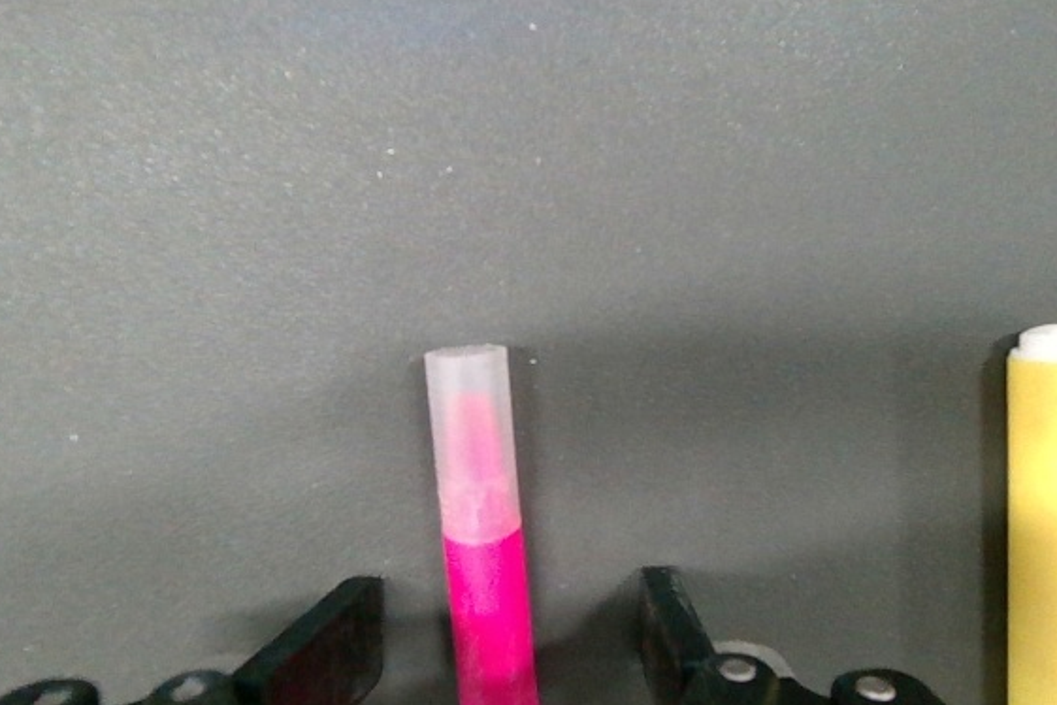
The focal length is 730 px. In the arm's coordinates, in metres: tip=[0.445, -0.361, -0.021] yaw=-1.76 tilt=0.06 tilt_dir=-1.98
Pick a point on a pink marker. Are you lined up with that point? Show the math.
Pink marker: at (487, 594)
Where the gripper would land: (506, 631)
Error right in the picture ≈ -0.004 m
Error up in the picture ≈ 0.020 m
Picture right, in the arm's axes = (cos(yaw), sin(yaw)) = (cos(-1.76), sin(-1.76)) = (-0.188, -0.982)
Picture up, in the arm's axes = (-sin(yaw), cos(yaw)) = (0.982, -0.188)
Move = error right × picture right + error up × picture up = -0.004 × (-0.188, -0.982) + 0.020 × (0.982, -0.188) = (0.020, 0.000) m
Goal = tip + move = (0.445, -0.361) + (0.020, 0.000) = (0.465, -0.361) m
Length of the move = √(0.020² + 0.000²) = 0.02000 m
Lined up (within 0.02 m)? 0.02000 ≥ 0.02, so no
